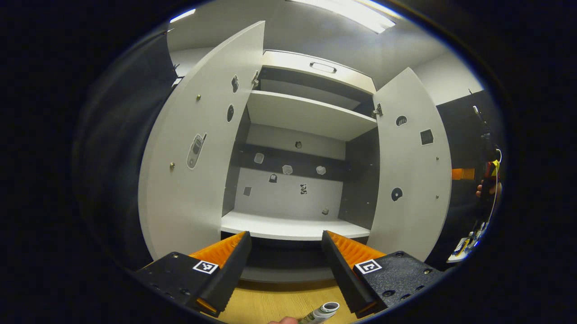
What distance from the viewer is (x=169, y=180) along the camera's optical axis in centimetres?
11.1

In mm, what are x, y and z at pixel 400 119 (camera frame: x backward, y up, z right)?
(-323, 158, 351)

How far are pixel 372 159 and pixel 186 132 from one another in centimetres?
54.4

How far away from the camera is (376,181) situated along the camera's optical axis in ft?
1.379

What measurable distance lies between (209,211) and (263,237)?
163 millimetres

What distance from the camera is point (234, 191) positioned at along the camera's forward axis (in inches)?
21.00

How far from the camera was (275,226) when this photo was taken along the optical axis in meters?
0.409

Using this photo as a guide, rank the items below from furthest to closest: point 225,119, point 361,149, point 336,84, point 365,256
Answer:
1. point 361,149
2. point 336,84
3. point 225,119
4. point 365,256

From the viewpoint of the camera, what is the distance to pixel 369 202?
1.417ft

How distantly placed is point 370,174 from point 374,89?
0.420 meters

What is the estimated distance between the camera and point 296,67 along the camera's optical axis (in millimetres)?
429

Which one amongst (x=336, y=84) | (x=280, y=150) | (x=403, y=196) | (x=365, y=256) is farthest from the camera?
(x=280, y=150)

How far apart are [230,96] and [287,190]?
1.600 feet

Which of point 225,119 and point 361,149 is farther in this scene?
point 361,149

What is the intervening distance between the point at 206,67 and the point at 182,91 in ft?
0.186

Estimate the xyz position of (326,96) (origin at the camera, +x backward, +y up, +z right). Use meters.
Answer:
(-0.565, 0.347, 0.177)

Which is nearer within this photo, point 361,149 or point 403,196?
point 403,196

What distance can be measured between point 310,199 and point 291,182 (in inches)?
4.96

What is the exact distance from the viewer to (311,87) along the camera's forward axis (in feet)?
1.727

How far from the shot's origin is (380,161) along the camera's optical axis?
414mm

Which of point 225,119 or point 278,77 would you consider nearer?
point 225,119

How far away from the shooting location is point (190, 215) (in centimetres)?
15.8

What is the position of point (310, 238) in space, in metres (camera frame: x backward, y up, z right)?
(-0.339, -0.229, 0.062)
